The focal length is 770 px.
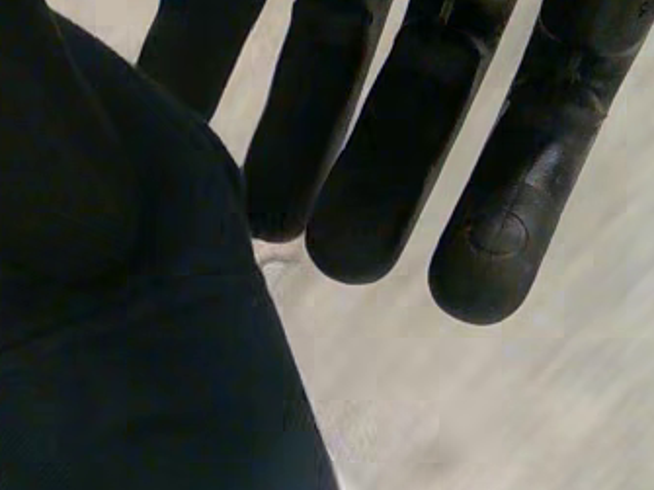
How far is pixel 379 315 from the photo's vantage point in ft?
1.89

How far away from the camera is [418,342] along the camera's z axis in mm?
566

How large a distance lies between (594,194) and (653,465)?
18.2 centimetres

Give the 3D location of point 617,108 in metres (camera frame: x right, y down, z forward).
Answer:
(0.193, -0.090, 0.545)

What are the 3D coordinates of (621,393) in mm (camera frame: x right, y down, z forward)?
(193, 98, 521)

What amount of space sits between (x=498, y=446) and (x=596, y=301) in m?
0.12

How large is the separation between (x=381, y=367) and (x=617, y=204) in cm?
19.6

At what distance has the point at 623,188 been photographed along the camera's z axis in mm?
537

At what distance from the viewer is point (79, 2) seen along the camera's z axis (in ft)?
2.29

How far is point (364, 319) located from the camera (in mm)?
580

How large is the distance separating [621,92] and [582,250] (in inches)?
4.28

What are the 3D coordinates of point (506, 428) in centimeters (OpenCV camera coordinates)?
(12.3, 12.8, 54.0)

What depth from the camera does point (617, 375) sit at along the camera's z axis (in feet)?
1.72

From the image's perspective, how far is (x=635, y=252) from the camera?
1.738 ft

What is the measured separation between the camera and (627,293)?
528mm

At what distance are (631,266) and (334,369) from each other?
216 mm

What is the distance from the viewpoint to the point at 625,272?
0.53 m
